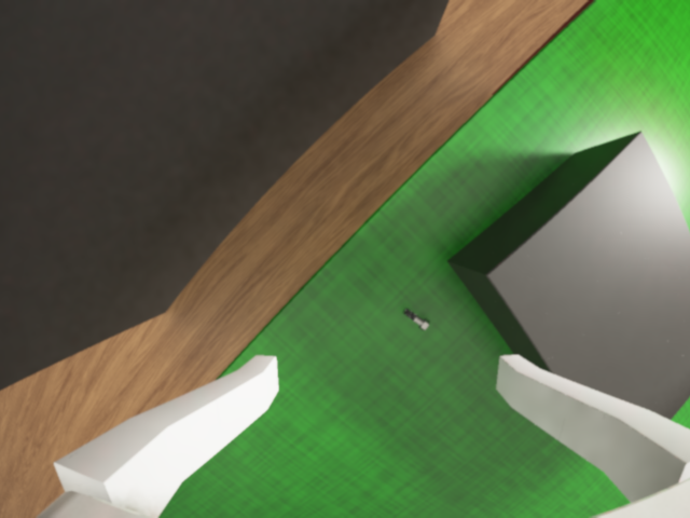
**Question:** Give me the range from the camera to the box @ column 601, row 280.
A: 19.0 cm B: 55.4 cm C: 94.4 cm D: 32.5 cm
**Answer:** A: 19.0 cm

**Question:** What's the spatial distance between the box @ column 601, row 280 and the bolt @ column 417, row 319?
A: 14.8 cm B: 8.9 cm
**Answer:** A: 14.8 cm

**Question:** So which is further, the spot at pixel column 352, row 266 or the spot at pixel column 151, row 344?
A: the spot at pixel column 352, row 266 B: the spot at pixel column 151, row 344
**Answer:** B: the spot at pixel column 151, row 344

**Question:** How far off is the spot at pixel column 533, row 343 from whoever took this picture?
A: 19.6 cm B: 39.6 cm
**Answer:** A: 19.6 cm

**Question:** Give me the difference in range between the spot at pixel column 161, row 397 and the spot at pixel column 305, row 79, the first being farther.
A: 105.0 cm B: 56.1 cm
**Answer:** B: 56.1 cm

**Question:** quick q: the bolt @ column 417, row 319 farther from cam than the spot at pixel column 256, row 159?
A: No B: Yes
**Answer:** A: No

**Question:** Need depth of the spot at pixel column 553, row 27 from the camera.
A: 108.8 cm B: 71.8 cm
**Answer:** A: 108.8 cm

